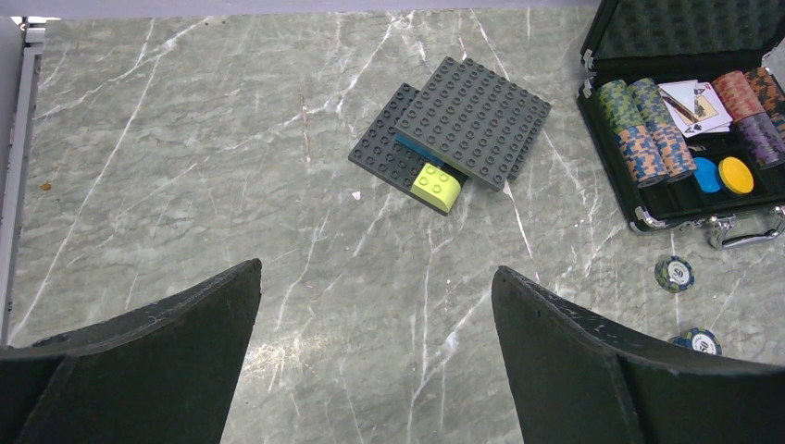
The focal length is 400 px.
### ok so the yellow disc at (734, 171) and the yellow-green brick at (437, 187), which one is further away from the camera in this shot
yellow disc

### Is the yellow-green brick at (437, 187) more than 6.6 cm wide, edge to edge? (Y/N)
N

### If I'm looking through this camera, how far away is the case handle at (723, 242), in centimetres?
48.1

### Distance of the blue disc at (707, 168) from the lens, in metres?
0.507

